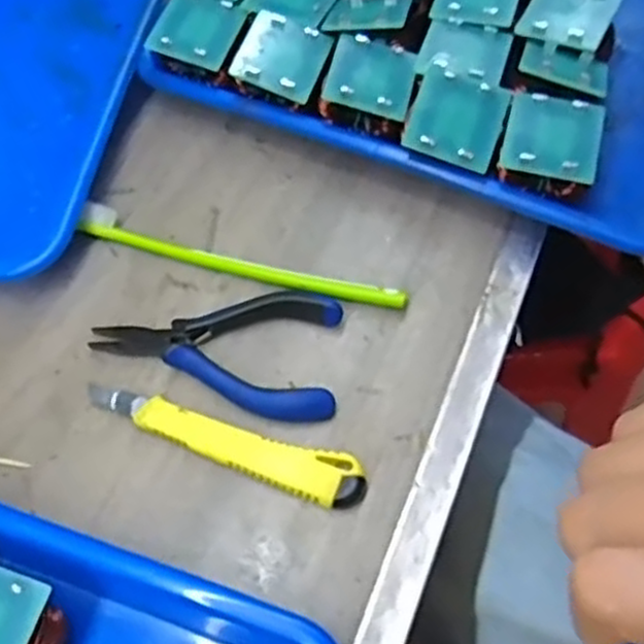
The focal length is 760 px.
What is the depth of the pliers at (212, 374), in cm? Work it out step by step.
Edges: (93, 329), (334, 415)
Real span across the line of sight ~ 12.7 cm
Apparent span = sqrt((334 - 93)**2 + (415 - 329)**2) = 256 px
Depth = focal length * real span / apparent span = 760 * 12.7 / 256 = 37.7 cm
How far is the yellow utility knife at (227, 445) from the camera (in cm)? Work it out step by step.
Edges: (90, 402), (367, 487)
Real span across the line of sight ~ 13.6 cm
Apparent span = sqrt((367 - 90)**2 + (487 - 402)**2) = 290 px
Depth = focal length * real span / apparent span = 760 * 13.6 / 290 = 35.6 cm
